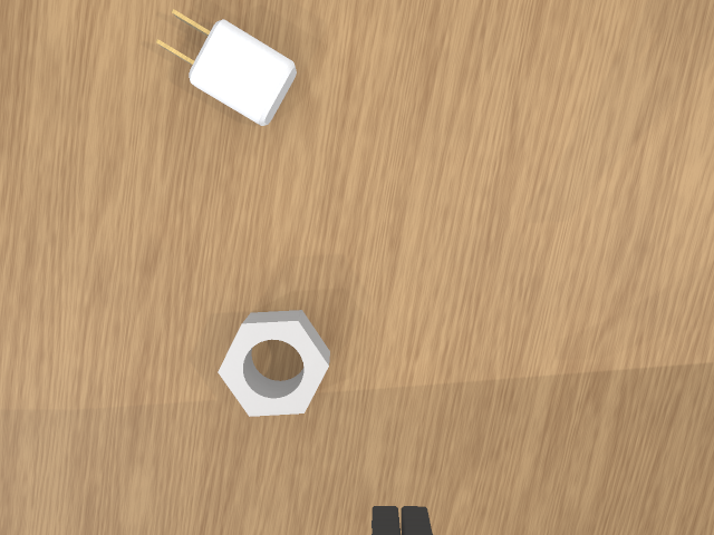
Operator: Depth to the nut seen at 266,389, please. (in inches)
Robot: It's about 8.8 inches away.
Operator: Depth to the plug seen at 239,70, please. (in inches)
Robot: It's about 7.9 inches away.
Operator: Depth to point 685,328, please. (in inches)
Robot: It's about 9.3 inches away.
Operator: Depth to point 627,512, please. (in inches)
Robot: It's about 9.8 inches away.
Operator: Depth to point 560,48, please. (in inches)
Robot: It's about 8.6 inches away.
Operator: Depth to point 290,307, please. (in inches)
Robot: It's about 9.1 inches away.
